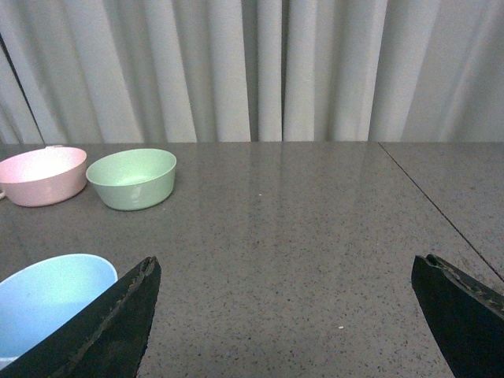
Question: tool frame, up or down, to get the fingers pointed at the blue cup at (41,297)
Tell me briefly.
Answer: You'd move down.

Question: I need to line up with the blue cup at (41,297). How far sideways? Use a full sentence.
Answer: The side offset from the fingertips to the blue cup at (41,297) works out to 15.3 centimeters left.

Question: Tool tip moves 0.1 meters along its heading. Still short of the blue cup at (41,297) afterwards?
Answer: no

